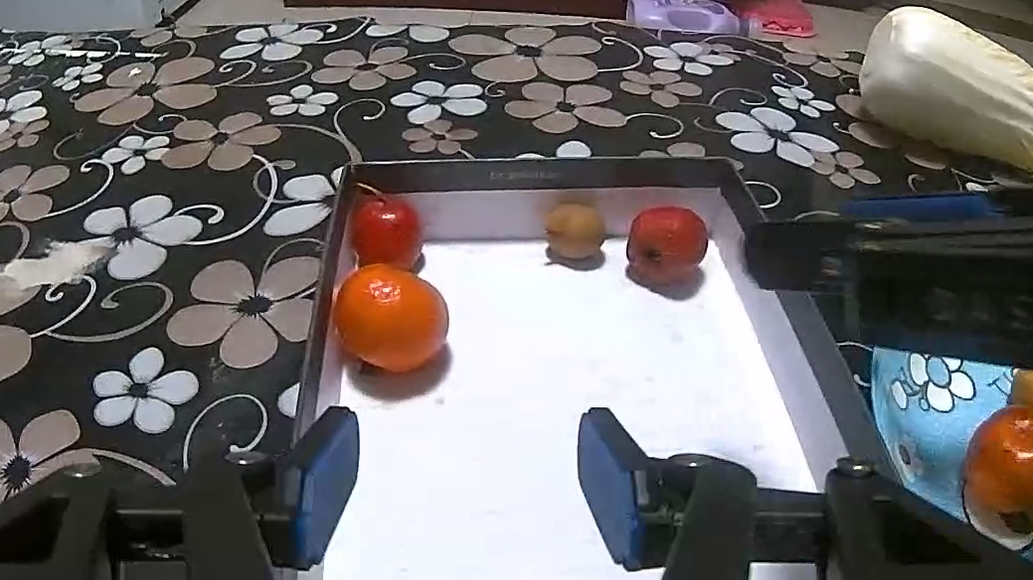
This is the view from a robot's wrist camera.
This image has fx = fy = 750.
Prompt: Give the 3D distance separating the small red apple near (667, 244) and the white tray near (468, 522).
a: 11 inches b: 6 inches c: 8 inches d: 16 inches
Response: b

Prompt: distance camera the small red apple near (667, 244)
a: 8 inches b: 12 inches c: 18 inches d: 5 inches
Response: b

